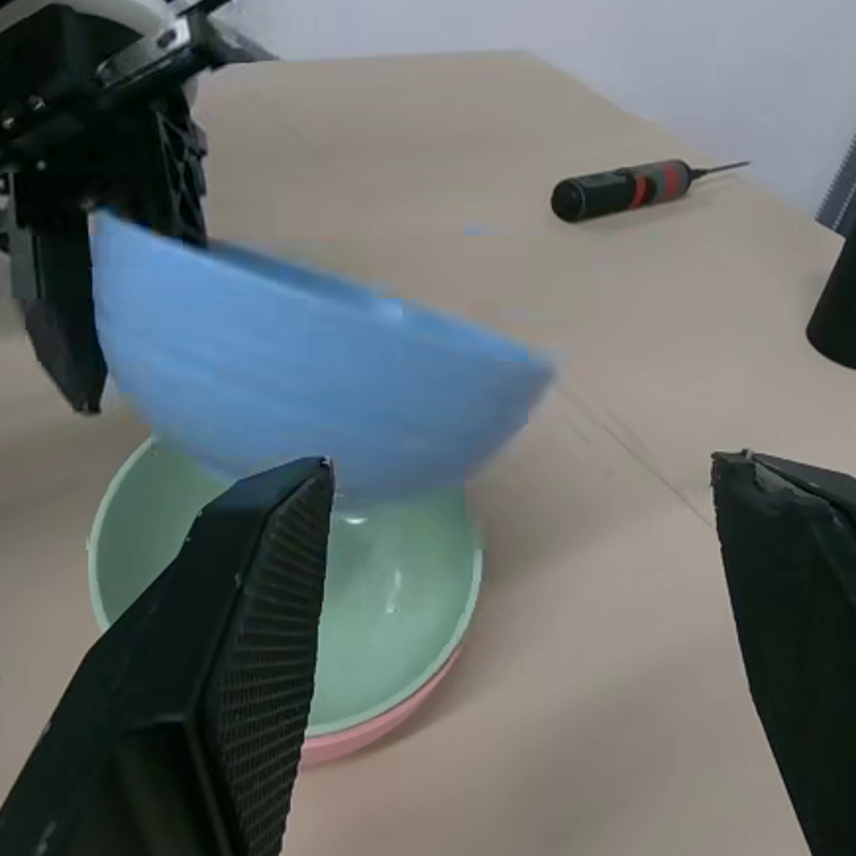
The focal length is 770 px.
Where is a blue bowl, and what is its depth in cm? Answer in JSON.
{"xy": [258, 362], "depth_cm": 16.6}
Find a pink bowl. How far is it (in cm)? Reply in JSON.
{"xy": [328, 747], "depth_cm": 24.3}
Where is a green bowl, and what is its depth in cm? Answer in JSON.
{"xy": [407, 564], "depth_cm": 31.4}
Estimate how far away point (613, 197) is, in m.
0.62
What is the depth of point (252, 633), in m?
0.07
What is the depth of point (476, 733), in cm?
29.1
